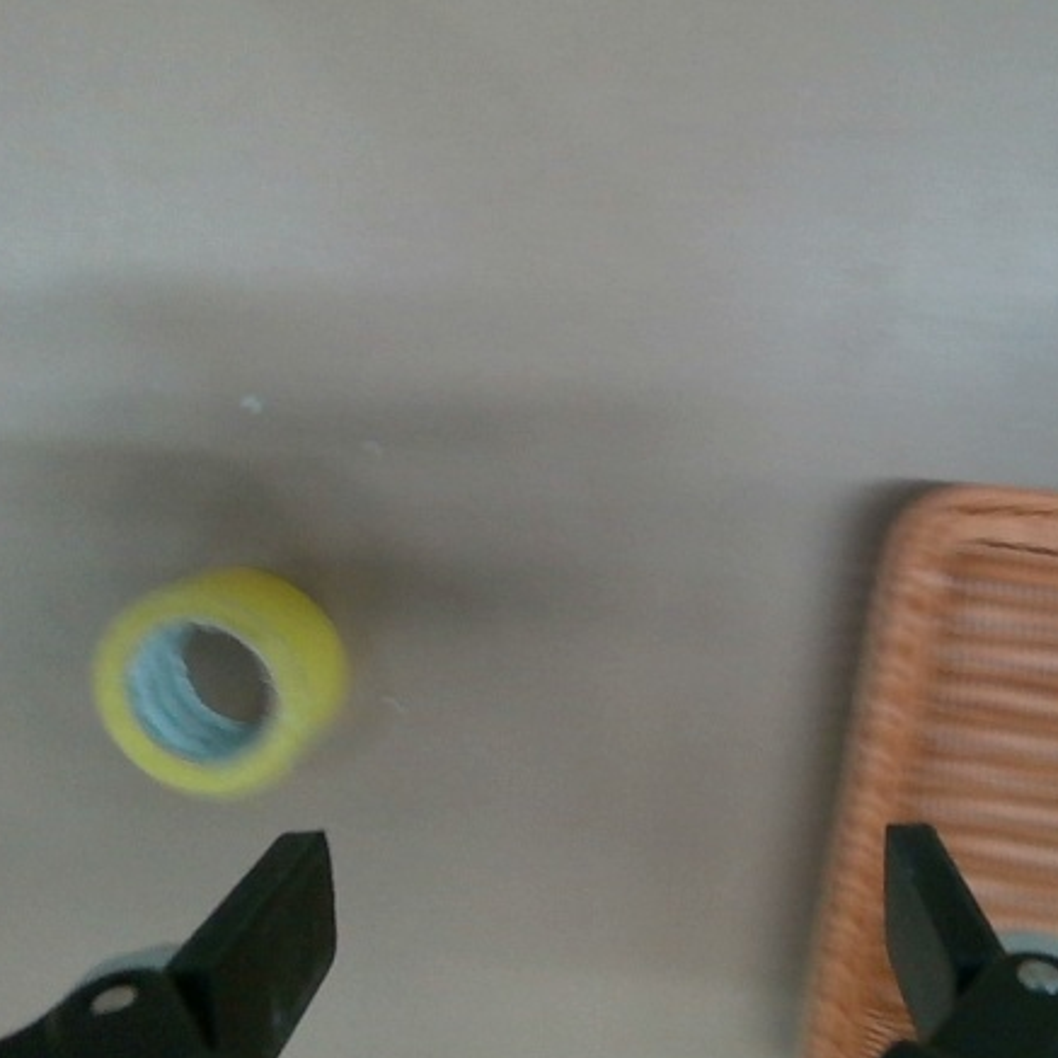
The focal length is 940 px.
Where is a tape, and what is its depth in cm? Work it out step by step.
Position in the image: (207, 751)
Edge pixels: (141, 601), (298, 758)
Span in the image = sqrt((298 - 141)^2 + (758 - 601)^2) = 222 px
Real span ≈ 10.8 cm
Depth = focal length * real span / span in the image = 940 * 10.8 / 222 = 45.7 cm
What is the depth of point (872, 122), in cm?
44.5
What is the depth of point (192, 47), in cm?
45.3
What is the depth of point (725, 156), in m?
0.451
